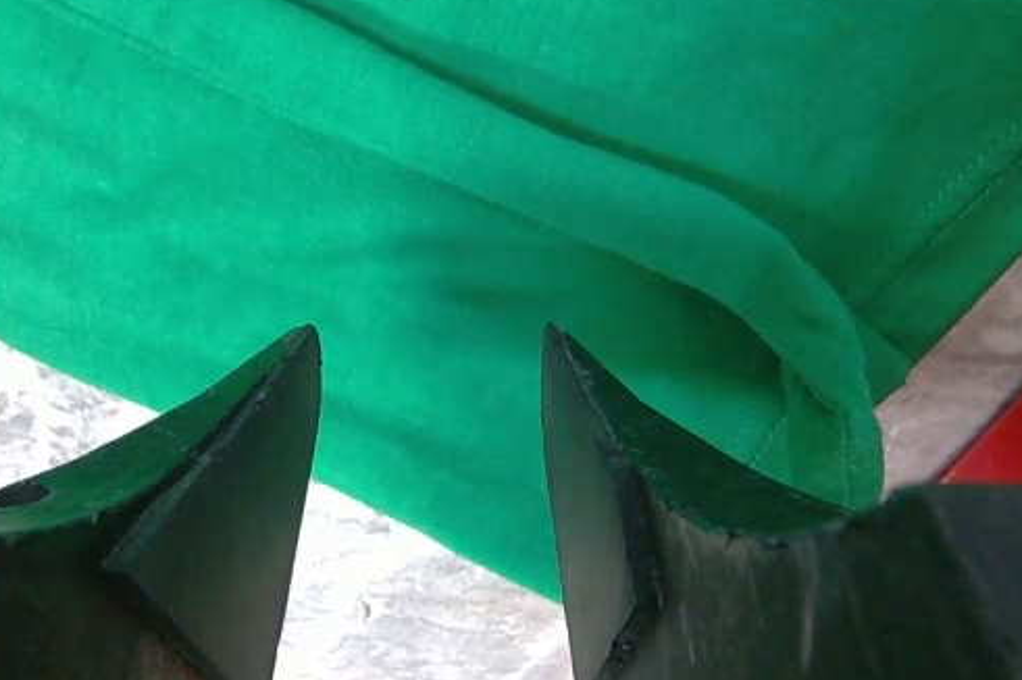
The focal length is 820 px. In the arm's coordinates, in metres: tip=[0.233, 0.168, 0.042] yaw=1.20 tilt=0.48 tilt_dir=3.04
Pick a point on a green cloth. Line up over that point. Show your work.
Green cloth: pixel (692, 59)
Where the gripper would land: (453, 273)
Gap right in the picture ≈ 0.046 m
Gap up in the picture ≈ 0.047 m
Picture right, in the arm's axes = (cos(yaw), sin(yaw)) = (cos(1.20), sin(1.20)) = (0.362, 0.932)
Picture up, in the arm's axes = (-sin(yaw), cos(yaw)) = (-0.932, 0.362)
Move = gap right · picture right + gap up · picture up = 0.046 · (0.362, 0.932) + 0.047 · (-0.932, 0.362) = (-0.027, 0.060) m
Goal = tip + move = (0.233, 0.168) + (-0.027, 0.060) = (0.206, 0.228) m
Length of the move = √((-0.027)² + 0.060²) = 0.066 m
Lined up before the move (within 0.02 m)? 0.066 ≥ 0.02, so no
